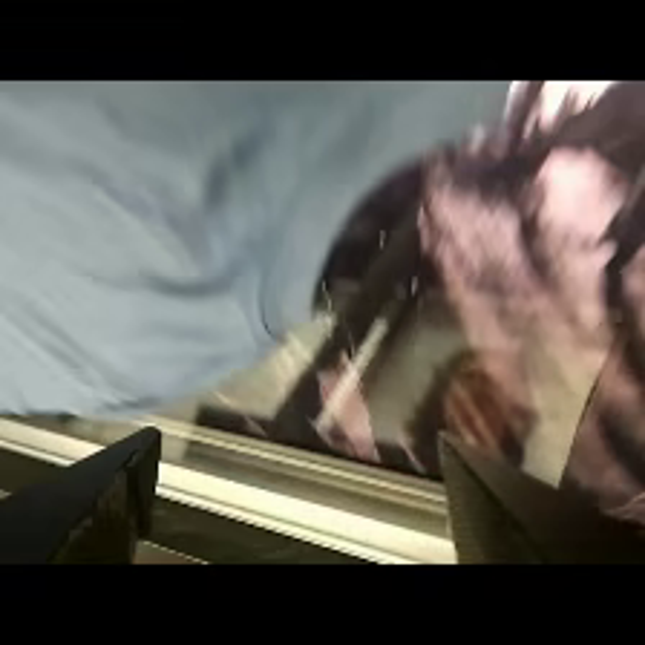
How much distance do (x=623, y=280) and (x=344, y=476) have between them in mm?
201

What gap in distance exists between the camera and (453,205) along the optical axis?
24.7 centimetres

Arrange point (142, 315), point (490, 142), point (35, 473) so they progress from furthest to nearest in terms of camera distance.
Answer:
point (35, 473)
point (142, 315)
point (490, 142)

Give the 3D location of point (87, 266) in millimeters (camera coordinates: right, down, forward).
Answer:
(-107, -52, 368)

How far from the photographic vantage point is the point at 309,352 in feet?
1.095

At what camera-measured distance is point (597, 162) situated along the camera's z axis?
8.45 inches

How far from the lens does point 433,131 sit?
0.232 metres

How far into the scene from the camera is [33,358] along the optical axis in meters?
0.461

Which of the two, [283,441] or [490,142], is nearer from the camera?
[490,142]

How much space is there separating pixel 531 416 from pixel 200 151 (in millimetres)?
186

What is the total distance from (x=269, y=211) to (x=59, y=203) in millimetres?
125

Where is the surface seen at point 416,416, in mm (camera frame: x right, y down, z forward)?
(67, 29, 329)

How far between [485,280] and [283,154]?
95 millimetres

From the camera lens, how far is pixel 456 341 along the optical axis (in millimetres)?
287

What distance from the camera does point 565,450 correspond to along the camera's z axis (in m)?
0.299

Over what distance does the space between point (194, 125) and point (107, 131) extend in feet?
0.158

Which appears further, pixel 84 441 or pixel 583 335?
pixel 84 441

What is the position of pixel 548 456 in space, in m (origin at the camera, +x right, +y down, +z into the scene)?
(0.124, 0.045, 0.306)

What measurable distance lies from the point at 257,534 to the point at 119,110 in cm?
29.0

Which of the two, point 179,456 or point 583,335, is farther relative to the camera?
point 179,456

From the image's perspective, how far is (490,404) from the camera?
0.301m

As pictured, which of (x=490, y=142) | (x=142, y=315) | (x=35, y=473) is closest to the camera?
(x=490, y=142)

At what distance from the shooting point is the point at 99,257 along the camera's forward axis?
359mm
